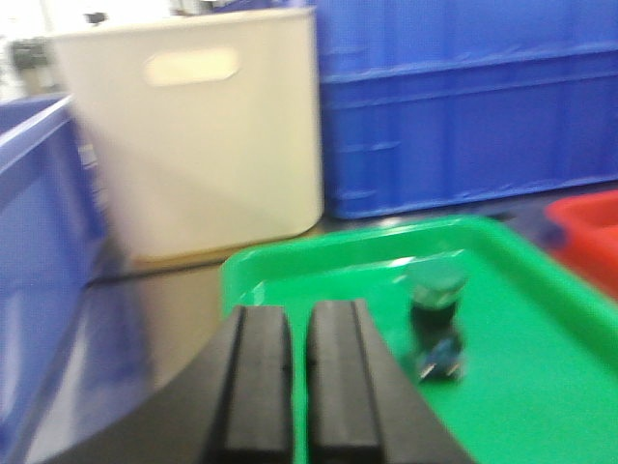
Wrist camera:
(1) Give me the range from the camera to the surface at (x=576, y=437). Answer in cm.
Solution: 26.3 centimeters
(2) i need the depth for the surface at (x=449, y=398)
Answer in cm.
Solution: 29.9 centimeters
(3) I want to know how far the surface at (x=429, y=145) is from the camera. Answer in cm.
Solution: 53.6 centimeters
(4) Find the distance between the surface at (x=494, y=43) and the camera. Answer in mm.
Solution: 505 millimeters
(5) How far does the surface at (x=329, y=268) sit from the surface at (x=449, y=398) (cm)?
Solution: 17.5 centimeters
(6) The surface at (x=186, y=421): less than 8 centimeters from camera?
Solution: yes
